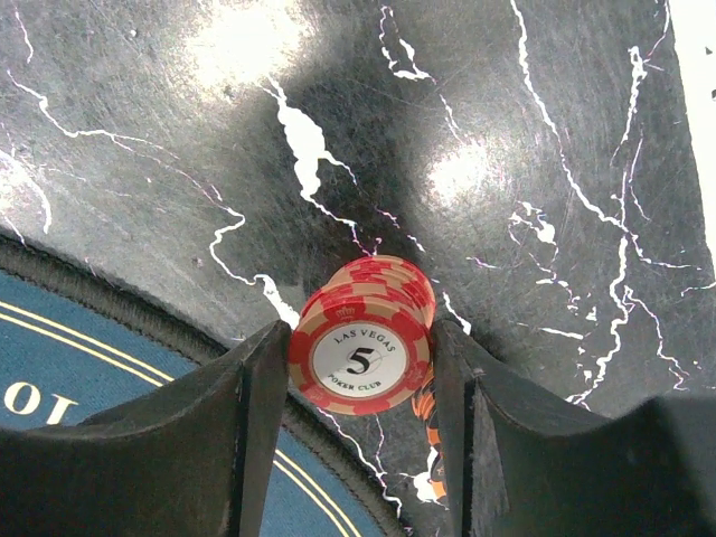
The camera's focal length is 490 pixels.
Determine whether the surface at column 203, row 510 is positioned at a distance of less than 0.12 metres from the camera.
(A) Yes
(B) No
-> A
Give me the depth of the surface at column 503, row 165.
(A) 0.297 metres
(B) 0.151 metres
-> B
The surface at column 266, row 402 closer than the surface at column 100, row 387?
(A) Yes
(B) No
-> A
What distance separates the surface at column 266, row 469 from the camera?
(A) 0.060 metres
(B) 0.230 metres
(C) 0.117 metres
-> C
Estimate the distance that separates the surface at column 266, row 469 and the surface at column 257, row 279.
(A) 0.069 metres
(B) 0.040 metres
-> A
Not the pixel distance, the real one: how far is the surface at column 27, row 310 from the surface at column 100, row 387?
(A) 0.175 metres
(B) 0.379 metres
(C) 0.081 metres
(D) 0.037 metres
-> D
